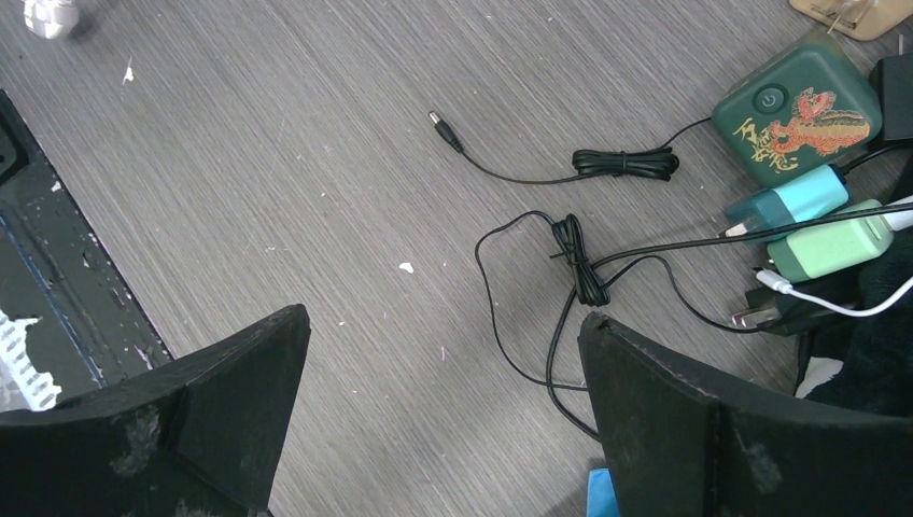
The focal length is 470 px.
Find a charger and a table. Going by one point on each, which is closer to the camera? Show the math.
Charger: pixel (802, 112), depth ~ 22.9 cm
Table: pixel (269, 194), depth ~ 34.8 cm
Compare the depths: 22.9 < 34.8
Closer: charger
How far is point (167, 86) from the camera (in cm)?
36.5
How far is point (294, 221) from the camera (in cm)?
34.4
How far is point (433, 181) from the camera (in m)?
0.328
